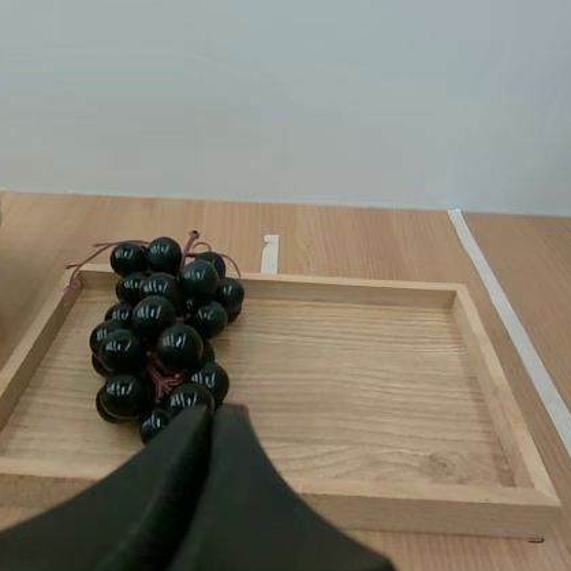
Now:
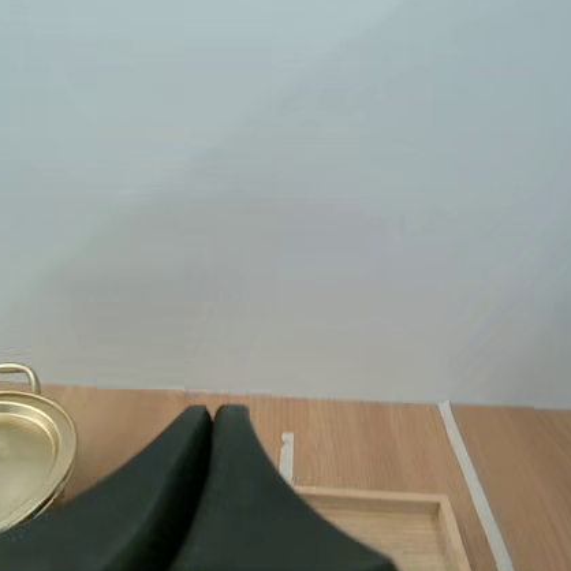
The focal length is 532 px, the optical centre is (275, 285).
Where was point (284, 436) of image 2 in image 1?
[268, 237]
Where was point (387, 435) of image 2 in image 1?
[388, 237]
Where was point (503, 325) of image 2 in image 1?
[533, 106]
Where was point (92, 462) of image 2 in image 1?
[35, 265]
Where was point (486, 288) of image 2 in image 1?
[519, 54]
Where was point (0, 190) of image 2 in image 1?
out of view
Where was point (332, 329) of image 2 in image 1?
[326, 112]
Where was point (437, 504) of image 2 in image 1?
[452, 293]
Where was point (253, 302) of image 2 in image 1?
[228, 73]
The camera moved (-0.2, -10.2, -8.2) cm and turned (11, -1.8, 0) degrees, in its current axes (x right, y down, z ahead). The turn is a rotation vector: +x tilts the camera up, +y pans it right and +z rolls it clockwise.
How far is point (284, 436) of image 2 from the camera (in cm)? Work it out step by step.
Match in image 1: (268, 237)
Lens distortion: small
With the camera's turn undone = (268, 237) rotated by (-11, 1.8, 0) degrees = (285, 339)
Disparity in y = 339 − 436 = -97 px
Pixels from centre = 339 − 285 = 54 px
Depth = (focal length × move down − pixels from centre × move ahead) ÷ disparity = (532 × (-10.2) − 54 × (-8.2)) ÷ (-97) = (-5426.4 − (-442.8)) ÷ (-97) = -4983.6 ÷ (-97) = 51.4 cm
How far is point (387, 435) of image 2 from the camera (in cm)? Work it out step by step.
Match in image 1: (388, 237)
Lens distortion: small
With the camera's turn undone = (388, 237) rotated by (-11, 1.8, 0) degrees = (406, 339)
Disparity in y = 339 − 435 = -96 px
Pixels from centre = 339 − 285 = 54 px
Depth = (focal length × move down − pixels from centre × move ahead) ÷ disparity = (532 × (-10.2) − 54 × (-8.2)) ÷ (-96) = (-5426.4 − (-442.8)) ÷ (-96) = -4983.6 ÷ (-96) = 51.9 cm
